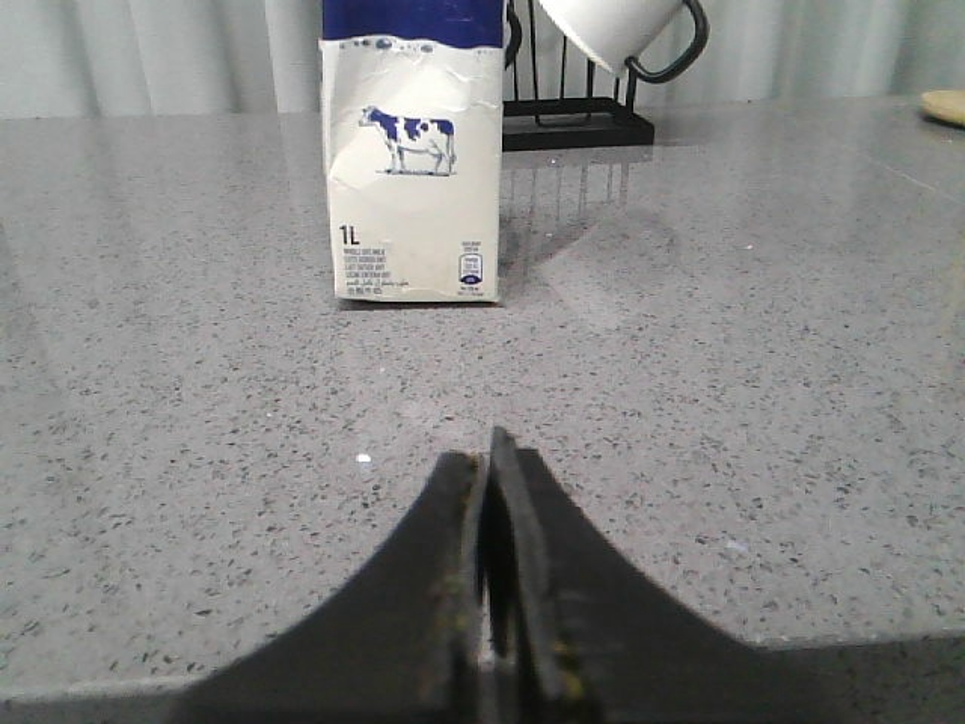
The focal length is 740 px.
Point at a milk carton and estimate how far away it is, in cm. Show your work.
Location: (410, 67)
Edge pixels: (324, 150), (499, 150)
Span in the image = 499 − 324 = 175 px
Real span ≈ 7.1 cm
Depth = focal length × real span ÷ span in the image = 740 × 7.1 ÷ 175 = 30.0 cm
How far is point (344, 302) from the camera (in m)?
0.340
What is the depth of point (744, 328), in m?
0.314
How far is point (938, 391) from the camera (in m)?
0.268
